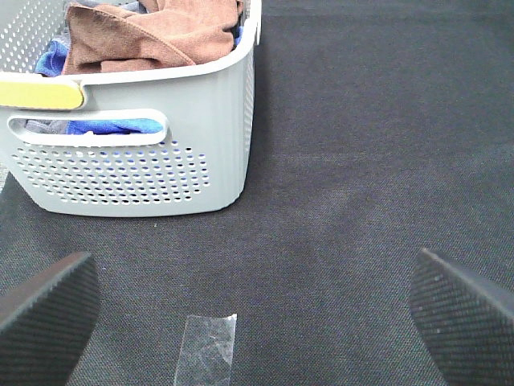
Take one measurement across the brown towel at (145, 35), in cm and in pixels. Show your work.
Real span ≈ 18.8 cm
Edges: (70, 38), (231, 32)
Span in pixels = √((231 − 70)² + (38 − 32)²) = 161 px
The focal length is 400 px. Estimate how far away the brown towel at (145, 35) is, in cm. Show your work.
Distance = focal length × real span / span in pixels = 400 × 18.8 / 161 = 46.7 cm
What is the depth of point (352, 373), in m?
0.325
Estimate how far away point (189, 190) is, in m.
0.384
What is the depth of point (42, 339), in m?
0.091
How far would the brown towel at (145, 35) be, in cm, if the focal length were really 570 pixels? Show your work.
Distance = focal length × real span / span in pixels = 570 × 18.8 / 161 = 66.6 cm
